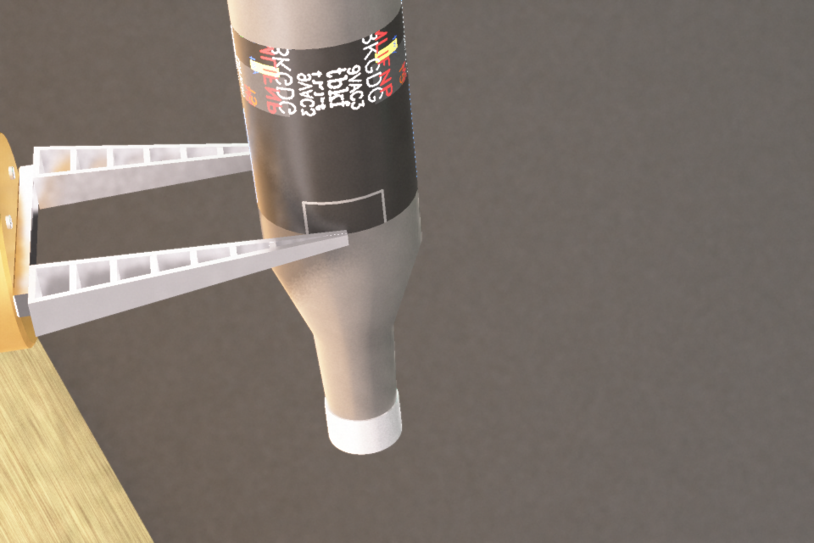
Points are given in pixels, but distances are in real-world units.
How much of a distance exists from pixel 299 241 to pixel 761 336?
3.815ft

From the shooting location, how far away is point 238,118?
1.81 m

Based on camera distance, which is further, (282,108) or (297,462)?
(297,462)

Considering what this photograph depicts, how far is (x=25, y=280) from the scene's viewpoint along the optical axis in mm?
631

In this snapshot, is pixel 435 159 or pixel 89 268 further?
pixel 435 159

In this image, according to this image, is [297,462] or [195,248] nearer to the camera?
[195,248]

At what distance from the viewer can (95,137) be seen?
71.34 inches

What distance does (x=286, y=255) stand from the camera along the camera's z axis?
0.64 m

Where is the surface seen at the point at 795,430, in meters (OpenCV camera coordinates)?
(0.370, 0.151, 1.719)

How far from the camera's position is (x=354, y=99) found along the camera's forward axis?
0.62 metres

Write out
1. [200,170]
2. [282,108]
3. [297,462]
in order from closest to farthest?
[282,108], [200,170], [297,462]

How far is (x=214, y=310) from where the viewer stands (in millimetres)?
1769

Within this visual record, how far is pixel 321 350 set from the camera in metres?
0.70

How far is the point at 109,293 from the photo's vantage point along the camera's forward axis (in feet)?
2.04

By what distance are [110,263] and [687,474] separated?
3.803 feet

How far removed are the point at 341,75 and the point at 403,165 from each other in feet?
0.17

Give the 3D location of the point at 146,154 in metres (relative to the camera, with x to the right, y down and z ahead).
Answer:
(-0.100, -0.045, 0.695)

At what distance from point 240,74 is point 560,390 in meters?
1.14

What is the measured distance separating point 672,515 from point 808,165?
37.0 centimetres

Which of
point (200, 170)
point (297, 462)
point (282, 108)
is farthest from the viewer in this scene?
point (297, 462)

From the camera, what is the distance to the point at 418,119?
1.80 metres

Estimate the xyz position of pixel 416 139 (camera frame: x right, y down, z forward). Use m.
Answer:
(0.010, -0.131, 1.797)

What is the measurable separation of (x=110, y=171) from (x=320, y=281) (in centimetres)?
9.5
